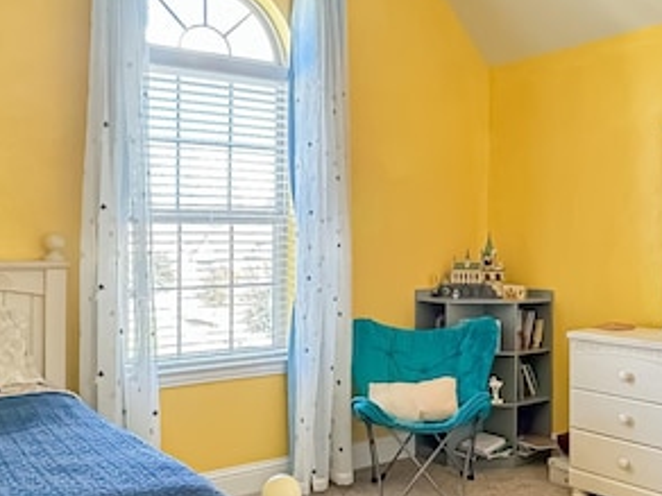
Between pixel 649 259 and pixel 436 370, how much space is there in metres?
1.20

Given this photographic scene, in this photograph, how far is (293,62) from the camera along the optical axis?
4009 mm

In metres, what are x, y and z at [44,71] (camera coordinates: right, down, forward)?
(-1.12, -0.70, 3.49)

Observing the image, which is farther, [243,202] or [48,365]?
[243,202]

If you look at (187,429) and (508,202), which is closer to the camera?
(187,429)

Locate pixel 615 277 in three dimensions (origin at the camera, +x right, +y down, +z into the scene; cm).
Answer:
(147, 15, 392)

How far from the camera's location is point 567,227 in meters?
4.20

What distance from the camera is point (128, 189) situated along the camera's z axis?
3471 mm

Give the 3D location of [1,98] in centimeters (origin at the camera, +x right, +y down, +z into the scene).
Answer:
(-126, -57, 341)

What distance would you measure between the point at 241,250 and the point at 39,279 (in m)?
0.95

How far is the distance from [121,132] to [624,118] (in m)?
2.38

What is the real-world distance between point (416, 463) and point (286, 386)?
0.83 meters

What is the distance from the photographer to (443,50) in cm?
457

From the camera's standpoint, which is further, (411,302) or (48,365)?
(411,302)

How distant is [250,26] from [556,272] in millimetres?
2033

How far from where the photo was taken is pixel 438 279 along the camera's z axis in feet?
14.7

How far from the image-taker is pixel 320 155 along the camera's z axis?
393 centimetres

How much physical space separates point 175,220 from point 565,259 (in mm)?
2028

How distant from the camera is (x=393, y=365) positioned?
3.92m

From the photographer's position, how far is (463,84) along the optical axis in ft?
15.3

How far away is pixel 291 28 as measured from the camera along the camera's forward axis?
159 inches
